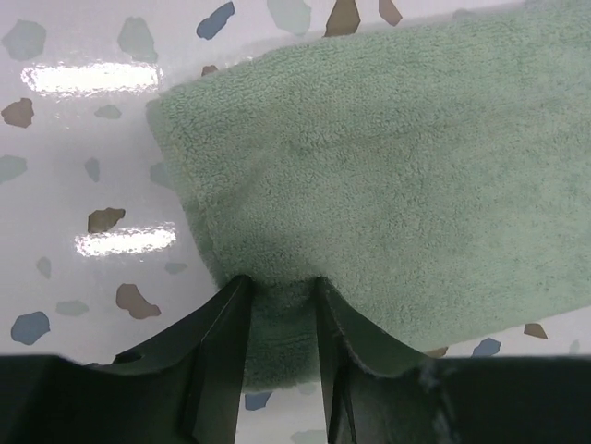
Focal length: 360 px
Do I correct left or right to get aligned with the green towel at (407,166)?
Right
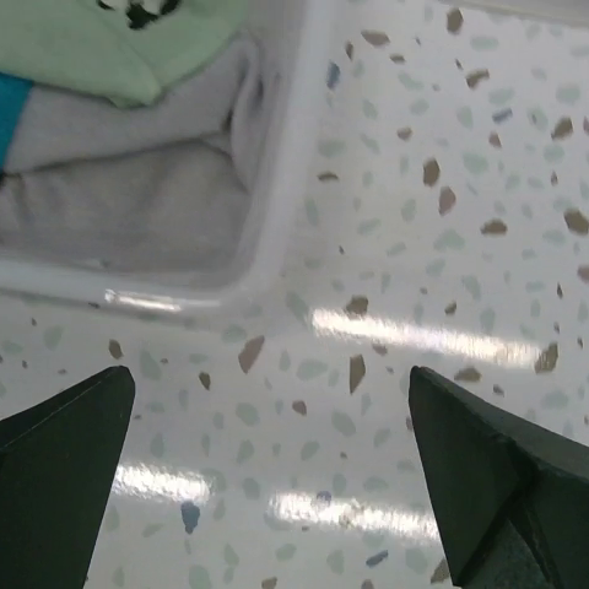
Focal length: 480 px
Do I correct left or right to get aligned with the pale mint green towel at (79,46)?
Left
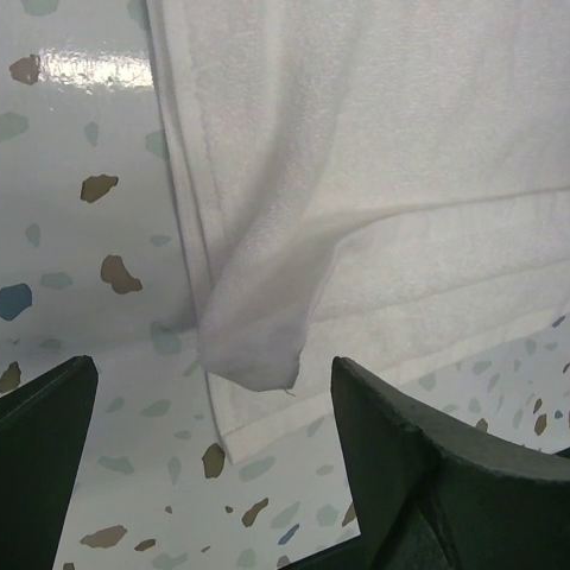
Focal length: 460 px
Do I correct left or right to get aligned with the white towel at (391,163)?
Right
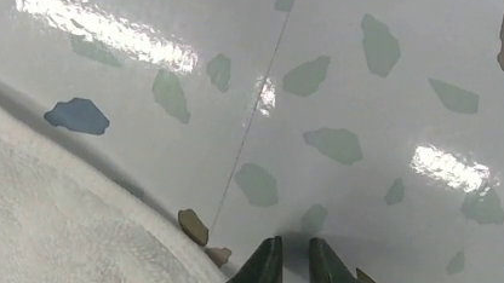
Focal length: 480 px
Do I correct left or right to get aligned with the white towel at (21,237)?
Left
